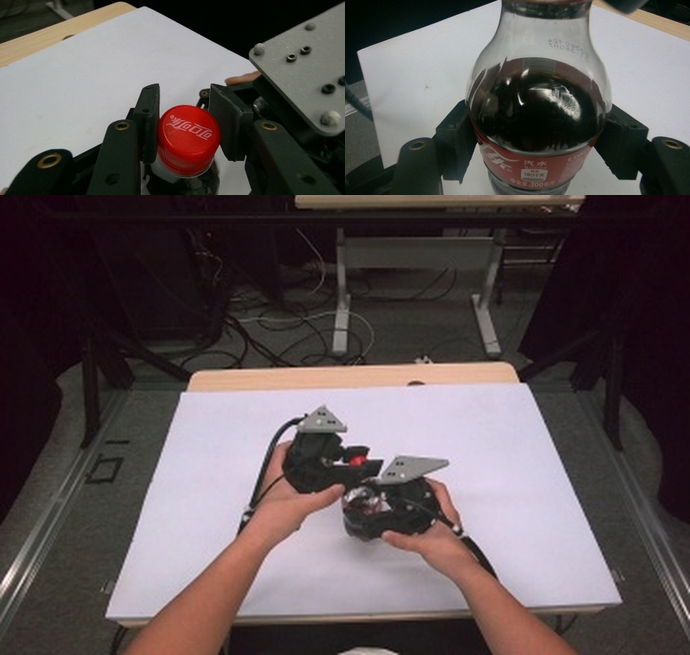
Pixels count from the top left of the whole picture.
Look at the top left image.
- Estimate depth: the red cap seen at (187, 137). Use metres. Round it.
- 0.10 metres
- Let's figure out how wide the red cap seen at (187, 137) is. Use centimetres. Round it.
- 3 centimetres
